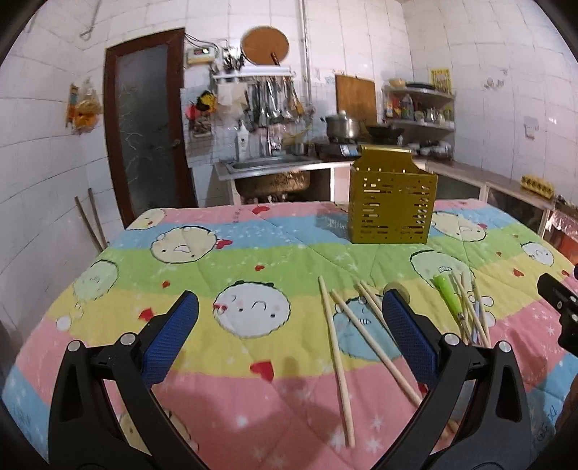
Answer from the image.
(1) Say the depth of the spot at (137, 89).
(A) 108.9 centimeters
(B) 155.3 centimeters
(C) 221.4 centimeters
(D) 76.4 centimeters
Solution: (A)
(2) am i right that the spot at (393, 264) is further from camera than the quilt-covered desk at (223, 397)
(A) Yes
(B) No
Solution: (A)
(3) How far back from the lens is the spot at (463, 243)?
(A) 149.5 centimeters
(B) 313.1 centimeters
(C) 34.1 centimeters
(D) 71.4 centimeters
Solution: (C)
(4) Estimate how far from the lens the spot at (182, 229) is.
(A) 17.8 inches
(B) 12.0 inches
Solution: (A)
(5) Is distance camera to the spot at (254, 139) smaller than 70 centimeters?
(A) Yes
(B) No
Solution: (B)
